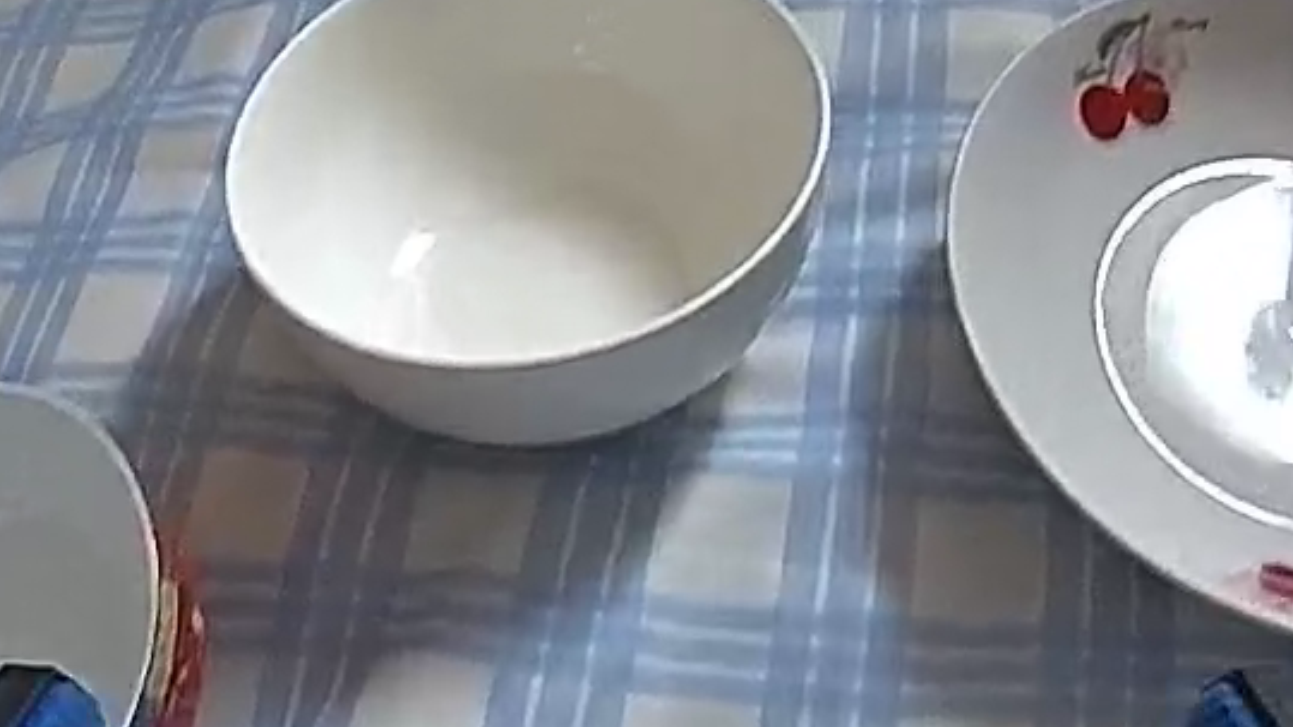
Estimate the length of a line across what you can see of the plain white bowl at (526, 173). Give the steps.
Real size ≈ 13.3 cm
Edges: (226, 189), (816, 189)
Size in pixels = 816 − 226 = 590 px
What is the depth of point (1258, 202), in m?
0.354
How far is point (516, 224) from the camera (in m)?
0.382
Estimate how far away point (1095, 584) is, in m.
0.303
